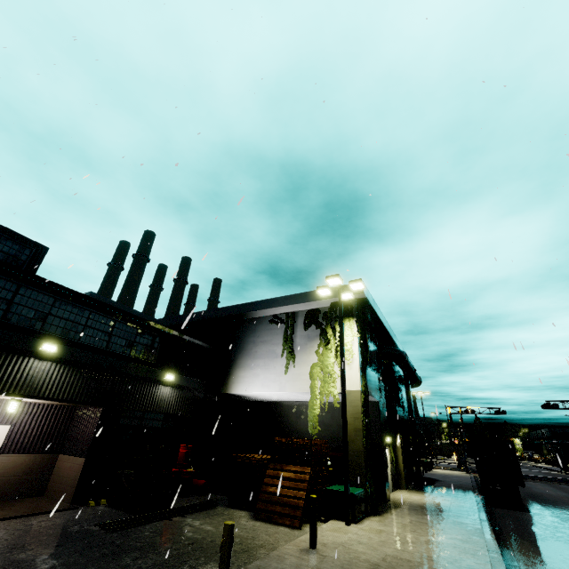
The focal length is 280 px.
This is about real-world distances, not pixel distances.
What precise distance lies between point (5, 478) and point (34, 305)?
6652mm

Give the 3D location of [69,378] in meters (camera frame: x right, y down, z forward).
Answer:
(-8.70, 3.80, 11.53)

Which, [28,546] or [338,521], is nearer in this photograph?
[28,546]

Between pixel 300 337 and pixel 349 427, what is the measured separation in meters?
5.75

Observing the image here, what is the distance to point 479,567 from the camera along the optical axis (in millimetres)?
7469

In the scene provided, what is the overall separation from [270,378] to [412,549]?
33.4 feet

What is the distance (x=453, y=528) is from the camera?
10.9 m

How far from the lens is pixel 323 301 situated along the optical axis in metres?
17.0

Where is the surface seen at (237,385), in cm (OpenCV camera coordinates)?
(-298, 643, 1814)

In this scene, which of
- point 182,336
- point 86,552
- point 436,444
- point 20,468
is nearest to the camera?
point 86,552

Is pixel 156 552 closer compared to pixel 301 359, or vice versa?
pixel 156 552

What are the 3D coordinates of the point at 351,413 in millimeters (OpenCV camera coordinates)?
(3233, 6231, 13703)

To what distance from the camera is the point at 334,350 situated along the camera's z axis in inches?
629

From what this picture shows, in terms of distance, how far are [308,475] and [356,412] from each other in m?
3.68

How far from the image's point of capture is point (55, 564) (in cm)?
644

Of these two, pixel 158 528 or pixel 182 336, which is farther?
pixel 182 336

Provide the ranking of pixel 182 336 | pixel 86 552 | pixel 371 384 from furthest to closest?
pixel 371 384
pixel 182 336
pixel 86 552

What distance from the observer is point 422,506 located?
14562mm

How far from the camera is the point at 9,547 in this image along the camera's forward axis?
711cm

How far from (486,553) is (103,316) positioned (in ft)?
54.5

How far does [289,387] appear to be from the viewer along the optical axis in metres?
16.4

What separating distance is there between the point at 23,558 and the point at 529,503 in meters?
27.2

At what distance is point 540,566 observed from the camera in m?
8.58
